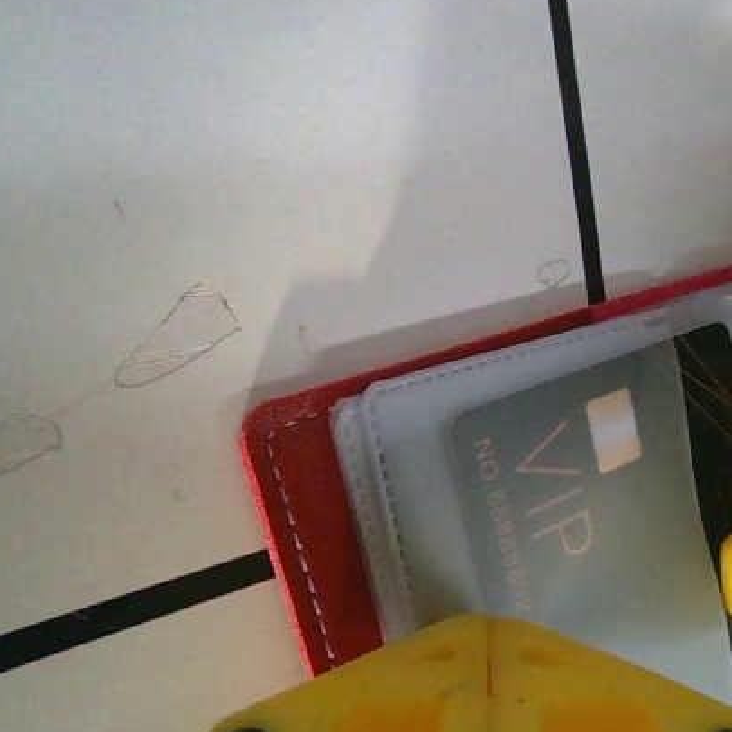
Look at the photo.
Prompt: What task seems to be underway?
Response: Possibly picking up or moving a card holder

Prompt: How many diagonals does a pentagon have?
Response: Five

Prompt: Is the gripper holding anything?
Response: A yellow gripper part overlaps the red card holder in view, but I can't tell whether it's gripping or touching it.

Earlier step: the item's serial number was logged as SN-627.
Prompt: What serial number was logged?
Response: SN-627

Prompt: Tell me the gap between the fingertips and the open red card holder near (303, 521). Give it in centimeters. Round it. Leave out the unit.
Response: 3

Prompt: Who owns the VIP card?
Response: The photo doesn't show who owns it, so I can't tell.

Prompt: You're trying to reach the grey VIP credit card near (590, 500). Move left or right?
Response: right

